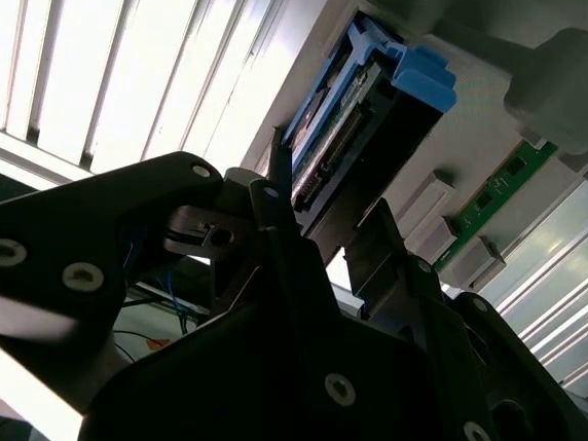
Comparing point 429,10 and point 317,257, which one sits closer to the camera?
point 317,257

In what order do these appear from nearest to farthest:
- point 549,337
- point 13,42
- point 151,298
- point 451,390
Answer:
point 451,390 < point 13,42 < point 549,337 < point 151,298

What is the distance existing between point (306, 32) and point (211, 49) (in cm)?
6.0

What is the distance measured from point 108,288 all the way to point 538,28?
10.37 inches

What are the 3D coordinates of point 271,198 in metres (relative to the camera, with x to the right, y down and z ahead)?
(-0.006, -0.006, 0.114)

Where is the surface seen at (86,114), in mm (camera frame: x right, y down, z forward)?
(-144, -74, 281)

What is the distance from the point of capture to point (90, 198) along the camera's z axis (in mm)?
83

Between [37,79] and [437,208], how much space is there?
0.285 m

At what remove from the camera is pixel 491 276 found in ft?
0.970

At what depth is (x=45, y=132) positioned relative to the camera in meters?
0.289

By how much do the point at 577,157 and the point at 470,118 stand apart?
7.2 centimetres

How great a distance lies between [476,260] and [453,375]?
0.799 ft

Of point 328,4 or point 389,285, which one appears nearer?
point 389,285

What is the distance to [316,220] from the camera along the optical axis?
0.442ft

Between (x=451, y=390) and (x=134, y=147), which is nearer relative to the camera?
(x=451, y=390)

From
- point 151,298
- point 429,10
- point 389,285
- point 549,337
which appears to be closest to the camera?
point 389,285

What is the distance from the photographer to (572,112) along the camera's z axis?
117 millimetres

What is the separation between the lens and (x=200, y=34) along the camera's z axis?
249 millimetres

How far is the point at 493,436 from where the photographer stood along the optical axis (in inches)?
2.69

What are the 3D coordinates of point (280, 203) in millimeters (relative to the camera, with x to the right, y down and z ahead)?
(-4, -5, 114)

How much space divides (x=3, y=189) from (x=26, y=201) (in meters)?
1.441

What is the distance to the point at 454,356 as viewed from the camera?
0.083 meters

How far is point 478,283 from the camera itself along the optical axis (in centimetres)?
30.0
